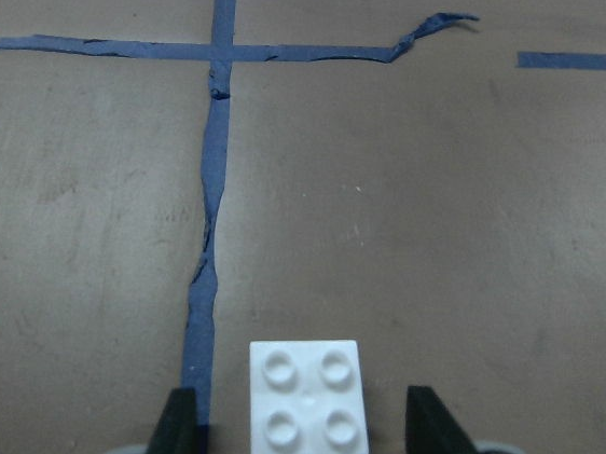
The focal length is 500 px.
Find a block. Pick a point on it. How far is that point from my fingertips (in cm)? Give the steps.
Where the fingertips would meet: at (301, 415), depth ≈ 16.0 cm
Block: at (307, 400), depth ≈ 13.8 cm
Ahead = object depth - fingertip depth = 13.8 - 16.0 = -2.2 cm
Right of the fingertips ≈ 0.0 cm
Down from the fingertips ≈ -1.2 cm
Straight-line distance = √(ahead² + right² + down²) = √((-2.2)² + 0.0² + (-1.2)²) = 2.5 cm
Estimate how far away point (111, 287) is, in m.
0.176
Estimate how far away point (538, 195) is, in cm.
19.6
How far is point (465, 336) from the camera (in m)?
0.170
